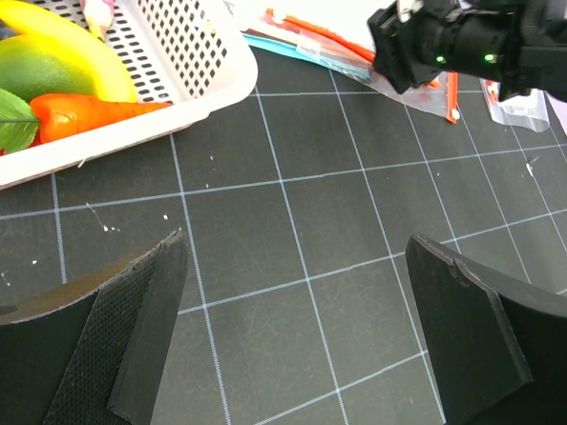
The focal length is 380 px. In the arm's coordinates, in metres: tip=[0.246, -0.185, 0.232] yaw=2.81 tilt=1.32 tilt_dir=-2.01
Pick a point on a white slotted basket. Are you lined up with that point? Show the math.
White slotted basket: at (181, 46)
Going straight down, the gripper lands at: (208, 310)
Error right in the picture ≈ -0.058 m
Error up in the picture ≈ 0.237 m
Picture right, in the arm's axes = (cos(yaw), sin(yaw)) = (cos(2.81), sin(2.81)) = (-0.946, 0.326)
Picture up, in the arm's axes = (-sin(yaw), cos(yaw)) = (-0.326, -0.946)
Move = error right · picture right + error up · picture up = -0.058 · (-0.946, 0.326) + 0.237 · (-0.326, -0.946) = (-0.022, -0.243) m
New position = tip + move = (0.246, -0.185) + (-0.022, -0.243) = (0.224, -0.428) m
Distance to move = √((-0.022)² + (-0.243)²) = 0.244 m
Lined up (within 0.02 m)? 0.244 ≥ 0.02, so no
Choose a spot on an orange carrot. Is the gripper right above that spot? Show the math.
Orange carrot: at (69, 114)
Going straight down, the gripper lands at: (208, 310)
Error right in the picture ≈ -0.123 m
Error up in the picture ≈ 0.117 m
Picture right, in the arm's axes = (cos(yaw), sin(yaw)) = (cos(2.81), sin(2.81)) = (-0.946, 0.326)
Picture up, in the arm's axes = (-sin(yaw), cos(yaw)) = (-0.326, -0.946)
Move = error right · picture right + error up · picture up = -0.123 · (-0.946, 0.326) + 0.117 · (-0.326, -0.946) = (0.078, -0.151) m
New position = tip + move = (0.246, -0.185) + (0.078, -0.151) = (0.324, -0.336) m
Distance to move = √(0.078² + (-0.151)²) = 0.170 m
Lined up (within 0.02 m)? 0.170 ≥ 0.02, so no
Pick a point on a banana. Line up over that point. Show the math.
Banana: at (24, 17)
Going straight down, the gripper lands at: (208, 310)
Error right in the picture ≈ -0.185 m
Error up in the picture ≈ 0.224 m
Picture right, in the arm's axes = (cos(yaw), sin(yaw)) = (cos(2.81), sin(2.81)) = (-0.946, 0.326)
Picture up, in the arm's axes = (-sin(yaw), cos(yaw)) = (-0.326, -0.946)
Move = error right · picture right + error up · picture up = -0.185 · (-0.946, 0.326) + 0.224 · (-0.326, -0.946) = (0.102, -0.272) m
New position = tip + move = (0.246, -0.185) + (0.102, -0.272) = (0.348, -0.457) m
Distance to move = √(0.102² + (-0.272)²) = 0.290 m
Already lined up (within 0.02 m)? 0.290 ≥ 0.02, so no
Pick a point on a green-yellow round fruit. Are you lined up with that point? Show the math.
Green-yellow round fruit: at (39, 67)
Going straight down, the gripper lands at: (208, 310)
Error right in the picture ≈ -0.152 m
Error up in the picture ≈ 0.155 m
Picture right, in the arm's axes = (cos(yaw), sin(yaw)) = (cos(2.81), sin(2.81)) = (-0.946, 0.326)
Picture up, in the arm's axes = (-sin(yaw), cos(yaw)) = (-0.326, -0.946)
Move = error right · picture right + error up · picture up = -0.152 · (-0.946, 0.326) + 0.155 · (-0.326, -0.946) = (0.093, -0.196) m
New position = tip + move = (0.246, -0.185) + (0.093, -0.196) = (0.339, -0.381) m
Distance to move = √(0.093² + (-0.196)²) = 0.217 m
Lined up (within 0.02 m)? 0.217 ≥ 0.02, so no
